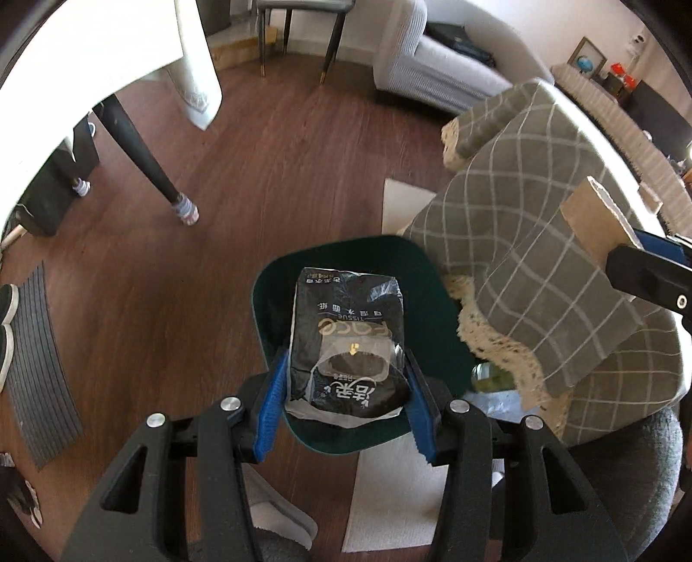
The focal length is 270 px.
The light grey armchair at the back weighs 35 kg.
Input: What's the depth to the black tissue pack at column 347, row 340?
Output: 110 millimetres
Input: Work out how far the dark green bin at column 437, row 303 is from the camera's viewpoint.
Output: 331 millimetres
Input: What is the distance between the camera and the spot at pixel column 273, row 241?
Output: 616 millimetres
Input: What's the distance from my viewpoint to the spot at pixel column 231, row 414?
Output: 69 millimetres
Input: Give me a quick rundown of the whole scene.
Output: A two-jaw gripper is holding a black package above a dark green bin on a brown wood-look floor. To the right is a surface draped in a grey checked cloth with lace trim, and a white-covered table is at the upper left. A light grey armchair and another chair stand at the back of the room.
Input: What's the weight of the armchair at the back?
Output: The armchair weighs 35 kg.
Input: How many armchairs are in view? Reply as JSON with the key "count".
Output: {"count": 1}
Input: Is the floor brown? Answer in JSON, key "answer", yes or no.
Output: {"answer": "yes"}
